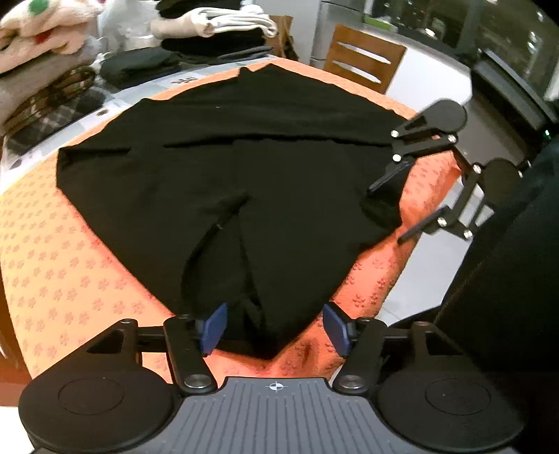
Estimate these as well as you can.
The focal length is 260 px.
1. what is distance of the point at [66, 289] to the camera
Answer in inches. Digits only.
6.9
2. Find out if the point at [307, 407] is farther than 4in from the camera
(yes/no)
No.
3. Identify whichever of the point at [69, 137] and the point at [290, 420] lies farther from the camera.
point at [69, 137]
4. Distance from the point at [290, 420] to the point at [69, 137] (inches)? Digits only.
20.3
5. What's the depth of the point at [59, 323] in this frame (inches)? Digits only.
6.1
